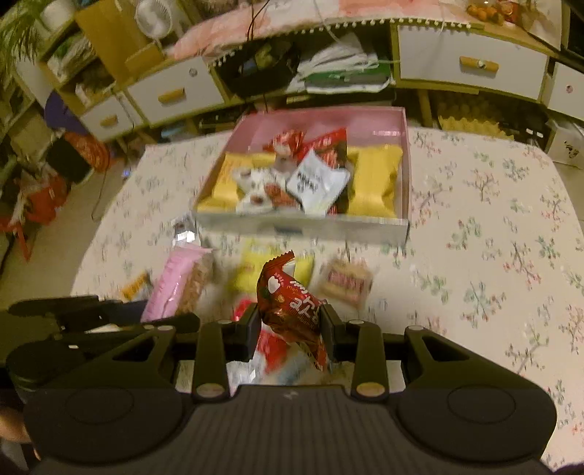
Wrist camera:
Question: If the dark red snack packet at x=288, y=303 were perfectly sharp in this shot, would any blur on the biscuit pack come from it being in front of the focus or behind the focus?
Answer: behind the focus

Question: If the floral cloth at x=493, y=256 gets towed away from the middle of the image, which side goes last, right or left?
Answer: left

